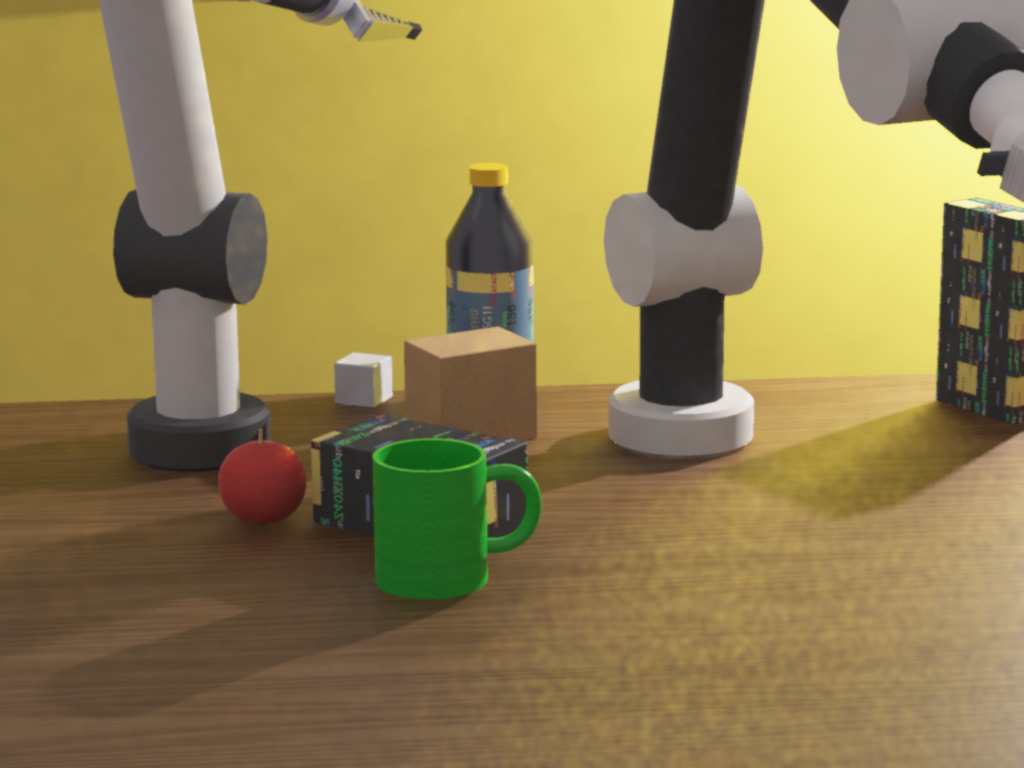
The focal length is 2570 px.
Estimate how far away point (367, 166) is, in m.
2.398
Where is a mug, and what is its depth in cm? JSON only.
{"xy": [439, 517], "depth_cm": 161.1}
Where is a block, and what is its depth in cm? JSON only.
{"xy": [363, 380], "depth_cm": 203.8}
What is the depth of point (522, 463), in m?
1.745
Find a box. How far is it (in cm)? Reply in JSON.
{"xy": [982, 309], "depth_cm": 199.1}
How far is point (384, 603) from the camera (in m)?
1.618
